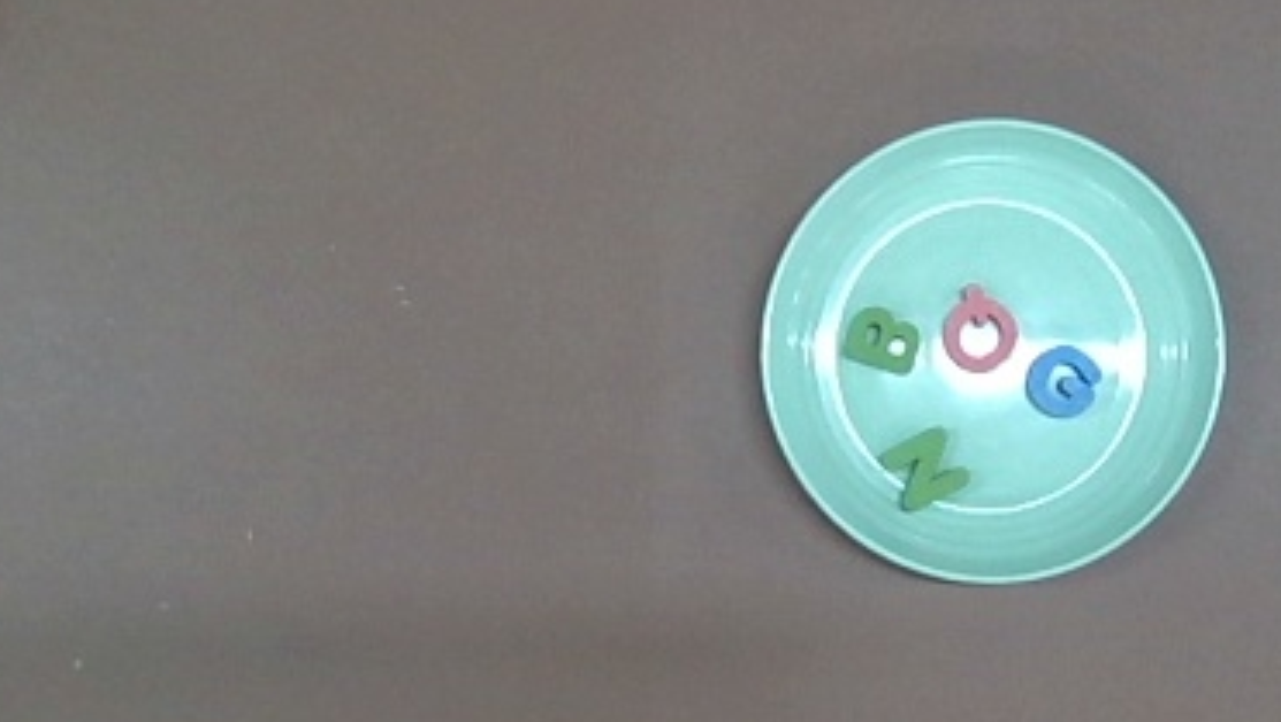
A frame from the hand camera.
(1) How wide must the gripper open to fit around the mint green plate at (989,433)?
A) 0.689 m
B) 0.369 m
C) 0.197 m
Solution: C) 0.197 m
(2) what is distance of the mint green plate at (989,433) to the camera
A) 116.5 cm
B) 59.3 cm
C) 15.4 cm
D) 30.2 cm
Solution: B) 59.3 cm
